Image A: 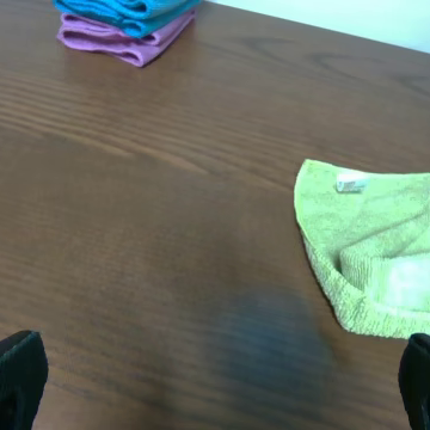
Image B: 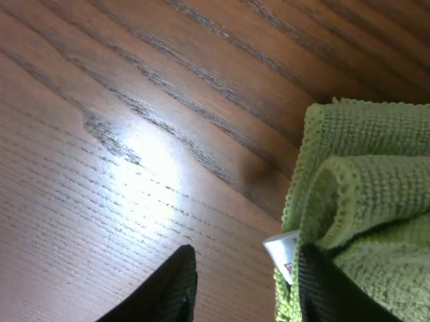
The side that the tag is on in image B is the right.
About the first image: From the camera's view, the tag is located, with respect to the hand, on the right.
